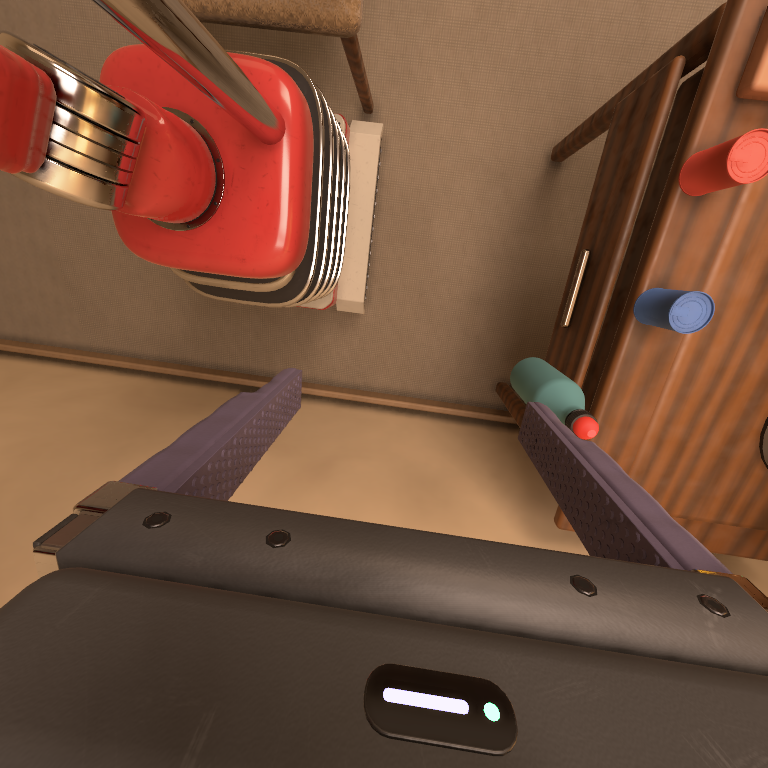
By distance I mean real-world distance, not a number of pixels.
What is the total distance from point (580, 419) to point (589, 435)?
0.072 feet

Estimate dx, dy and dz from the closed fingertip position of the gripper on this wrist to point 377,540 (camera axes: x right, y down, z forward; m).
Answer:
(-0.017, 0.020, -0.136)

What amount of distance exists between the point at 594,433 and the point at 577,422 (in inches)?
0.88

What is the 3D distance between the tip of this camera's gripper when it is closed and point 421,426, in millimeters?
1203

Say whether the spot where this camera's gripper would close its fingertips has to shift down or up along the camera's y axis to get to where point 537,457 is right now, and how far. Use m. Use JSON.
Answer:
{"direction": "down", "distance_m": 0.025}

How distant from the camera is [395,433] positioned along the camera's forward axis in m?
1.308

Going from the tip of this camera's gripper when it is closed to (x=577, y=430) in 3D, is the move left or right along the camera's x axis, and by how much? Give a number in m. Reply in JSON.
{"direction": "right", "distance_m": 0.225}

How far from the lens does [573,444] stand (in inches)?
5.98

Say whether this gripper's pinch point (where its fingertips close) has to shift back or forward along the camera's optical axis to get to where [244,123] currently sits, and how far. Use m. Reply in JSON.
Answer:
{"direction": "forward", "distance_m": 0.266}

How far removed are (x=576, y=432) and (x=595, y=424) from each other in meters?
0.023

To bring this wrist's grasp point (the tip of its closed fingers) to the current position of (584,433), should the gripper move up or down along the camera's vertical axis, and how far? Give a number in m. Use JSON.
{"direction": "down", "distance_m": 0.049}

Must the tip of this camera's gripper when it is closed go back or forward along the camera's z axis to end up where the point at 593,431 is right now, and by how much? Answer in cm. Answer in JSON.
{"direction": "forward", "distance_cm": 22.3}

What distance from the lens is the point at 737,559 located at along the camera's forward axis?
88.2 centimetres

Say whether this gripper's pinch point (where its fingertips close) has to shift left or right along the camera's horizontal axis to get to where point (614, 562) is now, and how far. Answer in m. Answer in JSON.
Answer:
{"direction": "right", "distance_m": 0.032}

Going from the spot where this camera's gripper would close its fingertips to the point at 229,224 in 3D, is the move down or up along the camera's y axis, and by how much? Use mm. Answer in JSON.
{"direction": "up", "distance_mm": 279}

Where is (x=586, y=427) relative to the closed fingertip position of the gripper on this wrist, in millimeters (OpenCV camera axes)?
(231, 41, 226)

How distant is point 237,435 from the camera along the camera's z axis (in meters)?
0.128

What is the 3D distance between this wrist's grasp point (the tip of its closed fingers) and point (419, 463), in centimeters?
95.7

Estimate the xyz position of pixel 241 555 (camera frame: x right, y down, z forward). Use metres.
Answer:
(-0.026, 0.031, 0.064)

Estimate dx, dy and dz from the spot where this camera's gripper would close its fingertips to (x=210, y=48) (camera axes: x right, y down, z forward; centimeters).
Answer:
(-18.5, -33.9, 13.9)
